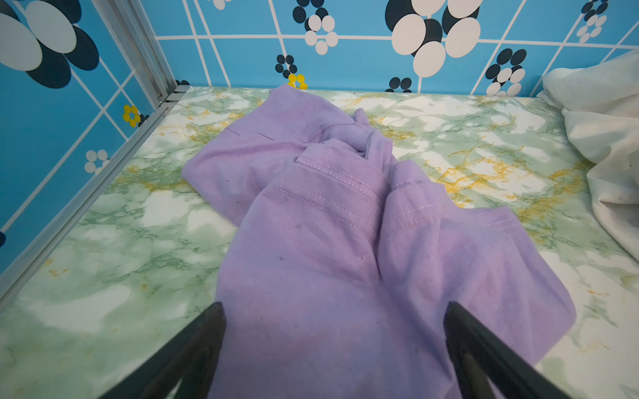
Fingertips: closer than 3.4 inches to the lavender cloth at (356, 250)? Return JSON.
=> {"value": true}
